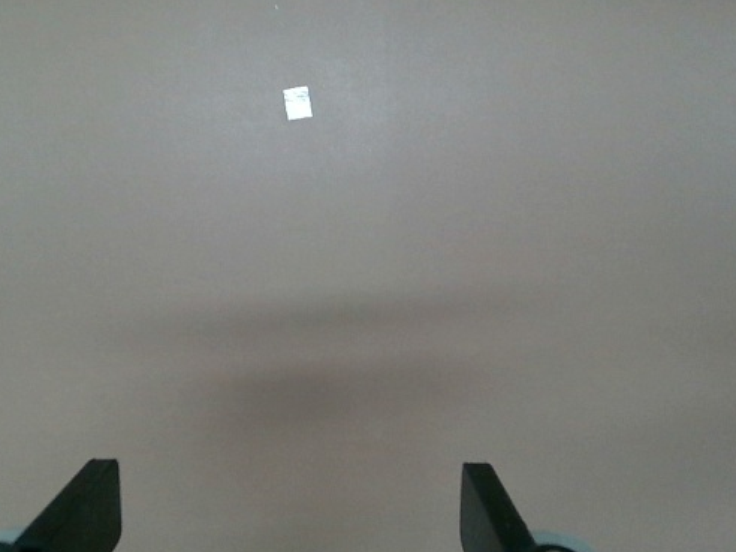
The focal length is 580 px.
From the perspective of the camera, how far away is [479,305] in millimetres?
601

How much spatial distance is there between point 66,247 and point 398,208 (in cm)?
33.7

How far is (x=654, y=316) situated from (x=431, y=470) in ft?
0.919

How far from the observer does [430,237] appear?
23.05 inches

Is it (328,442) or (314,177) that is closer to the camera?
(314,177)

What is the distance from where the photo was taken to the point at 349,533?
634 millimetres

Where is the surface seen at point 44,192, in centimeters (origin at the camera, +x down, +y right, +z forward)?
(-8.3, -32.4, 55.4)

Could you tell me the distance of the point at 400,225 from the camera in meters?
0.582

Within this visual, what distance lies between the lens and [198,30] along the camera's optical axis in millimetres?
538

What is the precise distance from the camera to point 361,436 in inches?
24.26

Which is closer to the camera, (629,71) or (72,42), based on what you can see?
(72,42)

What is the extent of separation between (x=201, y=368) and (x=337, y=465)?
0.580ft

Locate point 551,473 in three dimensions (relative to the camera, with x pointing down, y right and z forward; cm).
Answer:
(21.0, 19.4, 63.6)

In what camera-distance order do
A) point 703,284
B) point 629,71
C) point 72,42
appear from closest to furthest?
point 72,42, point 629,71, point 703,284

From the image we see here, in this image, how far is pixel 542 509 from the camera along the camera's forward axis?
0.642m

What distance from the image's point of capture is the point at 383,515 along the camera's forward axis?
0.633m

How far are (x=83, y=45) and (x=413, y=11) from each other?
321 millimetres

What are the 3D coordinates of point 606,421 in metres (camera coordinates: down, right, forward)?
(0.152, 0.249, 0.630)

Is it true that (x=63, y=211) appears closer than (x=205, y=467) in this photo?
Yes

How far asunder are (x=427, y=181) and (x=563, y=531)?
15.98 inches

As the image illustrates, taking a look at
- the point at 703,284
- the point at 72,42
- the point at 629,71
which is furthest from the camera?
the point at 703,284

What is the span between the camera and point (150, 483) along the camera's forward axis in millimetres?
611

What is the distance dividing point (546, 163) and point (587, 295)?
0.462 ft
